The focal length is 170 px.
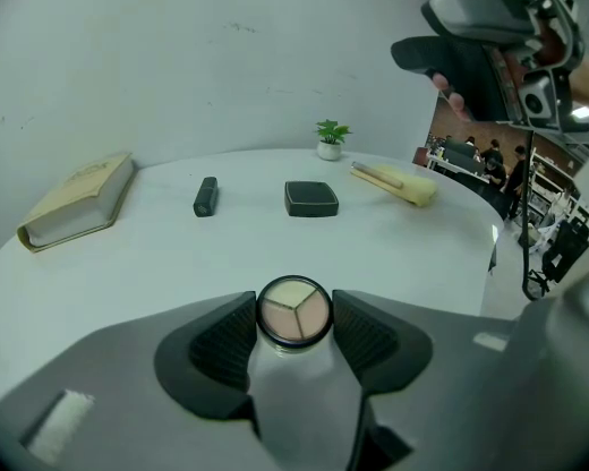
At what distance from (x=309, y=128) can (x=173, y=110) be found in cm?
40.9

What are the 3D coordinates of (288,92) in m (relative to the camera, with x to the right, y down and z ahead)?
(-0.019, -0.408, 0.386)

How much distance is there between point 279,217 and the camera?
0.674ft

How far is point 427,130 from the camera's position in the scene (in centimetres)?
123.0

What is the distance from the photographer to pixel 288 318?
103 millimetres

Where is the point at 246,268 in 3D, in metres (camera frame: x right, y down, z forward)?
(-0.042, 0.030, 0.146)

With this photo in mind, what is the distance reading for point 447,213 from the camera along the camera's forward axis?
25.5cm

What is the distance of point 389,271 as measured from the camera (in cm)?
15.4

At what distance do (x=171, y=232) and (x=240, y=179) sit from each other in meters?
0.154

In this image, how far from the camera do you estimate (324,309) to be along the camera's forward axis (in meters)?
0.105

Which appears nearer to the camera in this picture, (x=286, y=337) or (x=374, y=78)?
(x=286, y=337)

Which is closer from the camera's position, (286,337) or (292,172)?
(286,337)

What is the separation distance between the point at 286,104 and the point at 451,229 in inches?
19.87

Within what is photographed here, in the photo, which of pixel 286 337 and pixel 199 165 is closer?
pixel 286 337

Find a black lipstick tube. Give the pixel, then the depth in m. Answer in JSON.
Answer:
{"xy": [205, 196], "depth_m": 0.191}

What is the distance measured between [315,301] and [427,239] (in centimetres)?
18.8

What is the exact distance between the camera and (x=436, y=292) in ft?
0.441

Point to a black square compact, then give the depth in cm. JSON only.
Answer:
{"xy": [312, 198], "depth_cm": 20.7}

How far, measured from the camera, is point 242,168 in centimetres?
31.9
